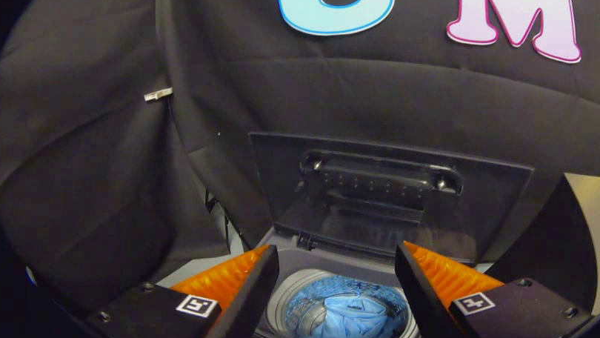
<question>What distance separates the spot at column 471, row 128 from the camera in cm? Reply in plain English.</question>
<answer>Depth: 46 centimeters.</answer>
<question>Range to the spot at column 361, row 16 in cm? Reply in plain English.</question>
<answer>The camera is 43 centimeters from the spot at column 361, row 16.</answer>
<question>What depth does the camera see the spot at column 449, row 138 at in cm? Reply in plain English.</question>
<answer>It's about 50 centimeters away.</answer>
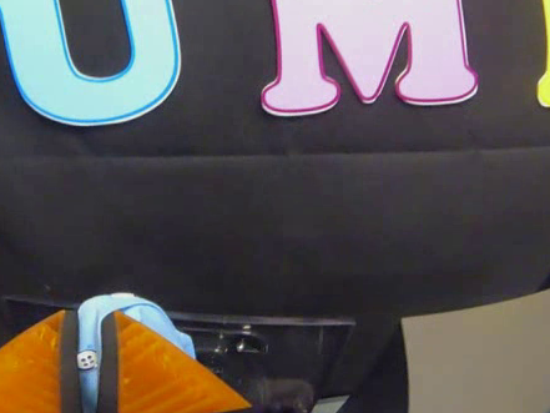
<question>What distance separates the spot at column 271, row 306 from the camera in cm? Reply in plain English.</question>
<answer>Depth: 76 centimeters.</answer>
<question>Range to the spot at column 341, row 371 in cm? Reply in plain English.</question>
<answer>The camera is 88 centimeters from the spot at column 341, row 371.</answer>
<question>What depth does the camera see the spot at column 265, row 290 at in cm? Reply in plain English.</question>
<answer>It's about 75 centimeters away.</answer>
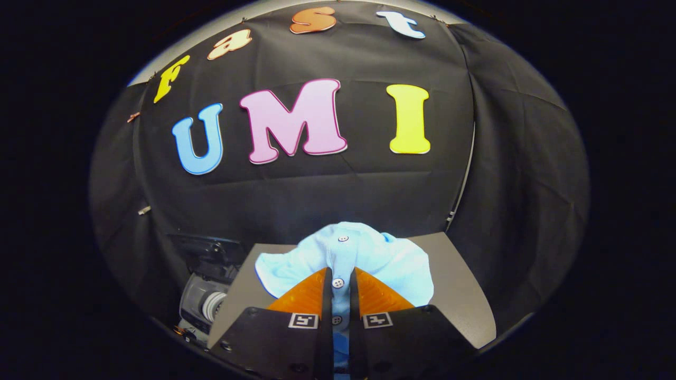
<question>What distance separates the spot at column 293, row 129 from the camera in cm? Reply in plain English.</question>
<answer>Depth: 53 centimeters.</answer>
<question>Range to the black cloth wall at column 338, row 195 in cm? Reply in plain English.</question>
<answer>The camera is 65 centimeters from the black cloth wall at column 338, row 195.</answer>
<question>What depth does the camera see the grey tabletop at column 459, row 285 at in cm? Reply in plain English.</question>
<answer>It's about 17 centimeters away.</answer>
